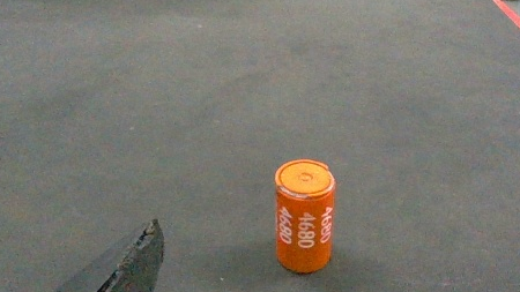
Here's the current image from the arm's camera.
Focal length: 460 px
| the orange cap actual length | 9cm |
